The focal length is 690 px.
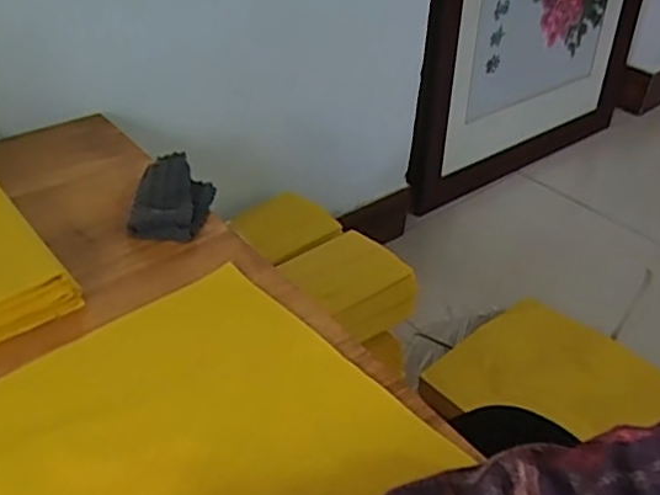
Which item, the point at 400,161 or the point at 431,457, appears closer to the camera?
the point at 431,457

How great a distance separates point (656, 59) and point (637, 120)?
13.27 inches

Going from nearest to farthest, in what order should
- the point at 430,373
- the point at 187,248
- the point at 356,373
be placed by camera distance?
the point at 356,373 < the point at 187,248 < the point at 430,373

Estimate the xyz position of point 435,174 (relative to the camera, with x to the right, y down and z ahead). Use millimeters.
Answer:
(224, -156, 1468)

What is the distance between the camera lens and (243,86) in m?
1.14

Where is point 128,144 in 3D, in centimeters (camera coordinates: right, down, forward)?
(-22.8, -11.7, 77.4)

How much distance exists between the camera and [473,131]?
1.50m

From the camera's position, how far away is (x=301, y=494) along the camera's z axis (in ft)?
1.44

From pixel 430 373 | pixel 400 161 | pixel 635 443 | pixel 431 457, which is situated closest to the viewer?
pixel 635 443

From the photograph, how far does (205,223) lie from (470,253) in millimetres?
884

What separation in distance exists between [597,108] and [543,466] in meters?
1.69

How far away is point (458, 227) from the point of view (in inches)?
56.94

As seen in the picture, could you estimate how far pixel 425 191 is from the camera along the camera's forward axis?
145.1 centimetres

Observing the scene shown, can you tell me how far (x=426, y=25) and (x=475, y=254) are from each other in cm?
49.9

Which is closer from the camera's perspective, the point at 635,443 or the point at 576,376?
the point at 635,443

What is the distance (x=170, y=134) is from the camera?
1.21m

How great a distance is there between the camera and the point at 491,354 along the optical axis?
1.10 meters

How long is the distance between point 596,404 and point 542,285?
421 millimetres

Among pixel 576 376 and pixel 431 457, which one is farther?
pixel 576 376

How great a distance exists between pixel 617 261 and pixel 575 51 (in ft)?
1.69

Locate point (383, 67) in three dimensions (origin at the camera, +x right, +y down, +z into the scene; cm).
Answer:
(8.9, -30.1, 114.9)

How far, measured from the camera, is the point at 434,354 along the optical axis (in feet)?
3.89

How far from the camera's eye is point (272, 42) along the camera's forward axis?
1.09 m
